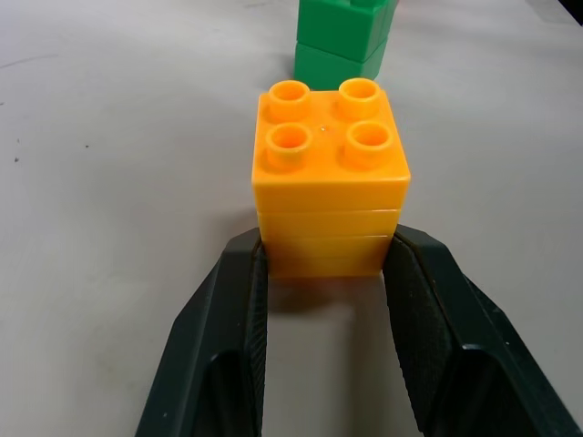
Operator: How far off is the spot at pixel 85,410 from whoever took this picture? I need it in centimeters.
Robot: Its depth is about 7.5 cm.
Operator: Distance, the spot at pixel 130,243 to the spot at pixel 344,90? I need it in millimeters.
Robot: 72 mm
